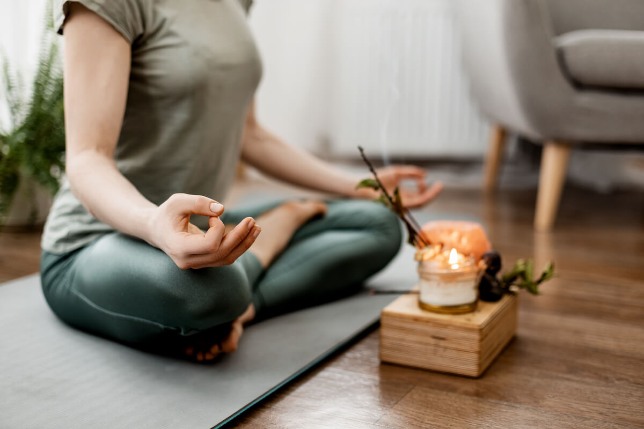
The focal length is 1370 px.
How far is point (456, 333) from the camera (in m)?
1.83
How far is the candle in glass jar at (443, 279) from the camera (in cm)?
182.4
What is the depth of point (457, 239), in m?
1.89
